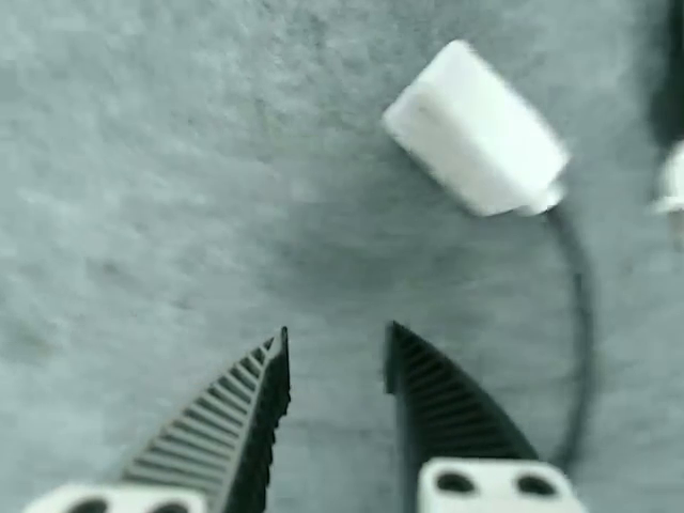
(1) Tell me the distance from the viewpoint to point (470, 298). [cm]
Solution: Approximately 15.0 cm.
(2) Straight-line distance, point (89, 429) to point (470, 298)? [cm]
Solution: 12.8 cm or so.
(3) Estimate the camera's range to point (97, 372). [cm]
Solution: 15.2 cm from the camera.
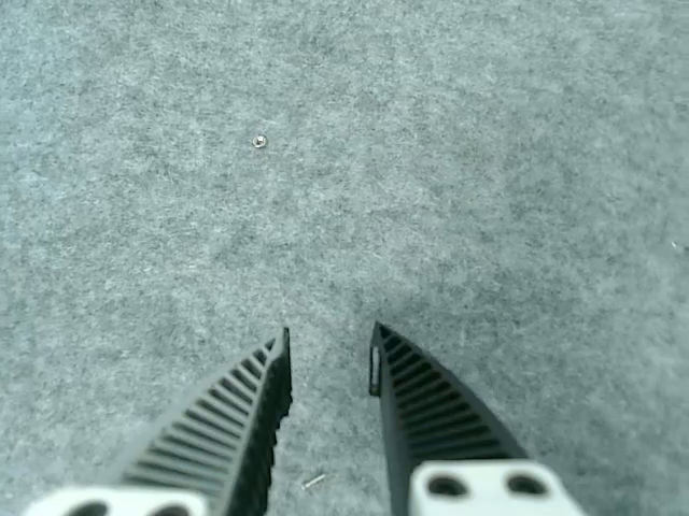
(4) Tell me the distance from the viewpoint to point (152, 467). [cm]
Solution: Approximately 8.1 cm.
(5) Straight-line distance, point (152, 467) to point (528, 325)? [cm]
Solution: 13.3 cm or so.
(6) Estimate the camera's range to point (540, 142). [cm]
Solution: 18.0 cm from the camera.
